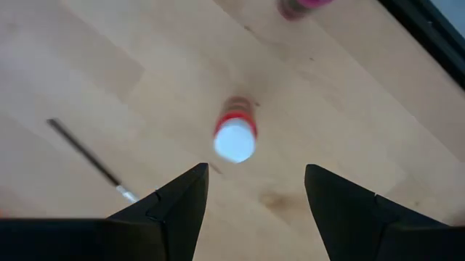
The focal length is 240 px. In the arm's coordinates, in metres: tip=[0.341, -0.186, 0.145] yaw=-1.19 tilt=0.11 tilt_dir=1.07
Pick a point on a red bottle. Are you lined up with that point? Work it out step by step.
Red bottle: at (235, 135)
Going straight down, the gripper lands at: (255, 142)
Offset right in the picture ≈ -0.013 m
Offset up in the picture ≈ 0.005 m
Picture right, in the arm's axes = (cos(yaw), sin(yaw)) = (cos(-1.19), sin(-1.19)) = (0.372, -0.928)
Picture up, in the arm's axes = (-sin(yaw), cos(yaw)) = (0.928, 0.372)
Move = offset right · picture right + offset up · picture up = -0.013 · (0.372, -0.928) + 0.005 · (0.928, 0.372) = (0.000, 0.014) m
Goal = tip + move = (0.341, -0.186) + (0.000, 0.014) = (0.341, -0.172) m
Length of the move = √(0.000² + 0.014²) = 0.014 m
Lined up (within 0.02 m)? 0.014 < 0.02, so yes
